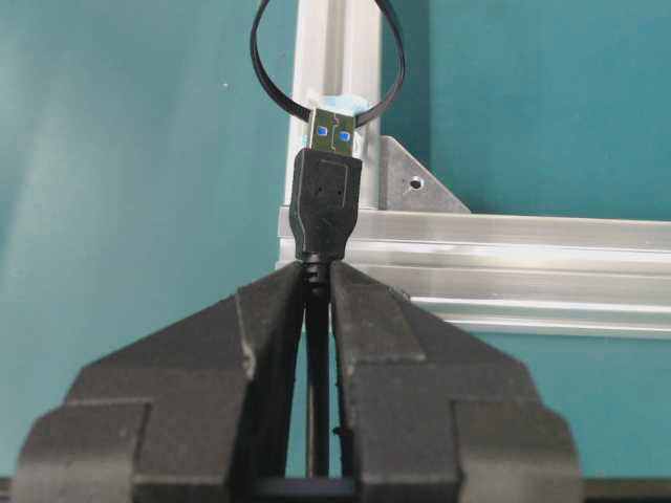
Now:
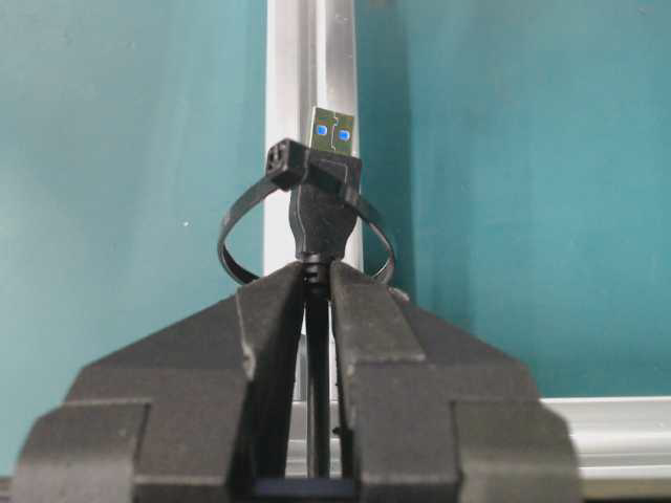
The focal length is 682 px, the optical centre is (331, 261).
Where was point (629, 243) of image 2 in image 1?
[631, 115]
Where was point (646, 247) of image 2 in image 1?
[646, 119]
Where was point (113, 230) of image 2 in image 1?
[162, 86]
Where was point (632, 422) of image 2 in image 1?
[618, 242]
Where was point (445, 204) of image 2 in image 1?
[460, 76]
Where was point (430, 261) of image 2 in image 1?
[444, 122]
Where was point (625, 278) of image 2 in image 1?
[625, 144]
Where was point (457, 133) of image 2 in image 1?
[475, 18]
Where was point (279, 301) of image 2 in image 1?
on the gripper
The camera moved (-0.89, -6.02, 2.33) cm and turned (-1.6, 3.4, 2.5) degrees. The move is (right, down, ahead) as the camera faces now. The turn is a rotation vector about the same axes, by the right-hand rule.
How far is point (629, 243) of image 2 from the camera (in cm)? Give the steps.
In image 1: (631, 115)
Lens distortion: small
Without the rotation = (631, 115) rotated by (1.6, -3.4, -2.5) degrees = (579, 87)
Disparity in y = 87 - 243 = -156 px
Pixels from centre = 87 - 261 = -174 px
Depth = (focal length × move down - pixels from centre × move ahead) / disparity = (682 × (-6.02) - (-174) × 2.33) / (-156) = (-4105.64 - (-405.42)) / (-156) = -3700.22 / (-156) = 23.7 cm
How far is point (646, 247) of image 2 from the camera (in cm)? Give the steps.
In image 1: (646, 119)
Lens distortion: small
Without the rotation = (646, 119) rotated by (1.6, -3.4, -2.5) degrees = (593, 90)
Disparity in y = 90 - 247 = -157 px
Pixels from centre = 90 - 261 = -171 px
Depth = (focal length × move down - pixels from centre × move ahead) / disparity = (682 × (-6.02) - (-171) × 2.33) / (-157) = (-4105.64 - (-398.43)) / (-157) = -3707.21 / (-157) = 23.6 cm
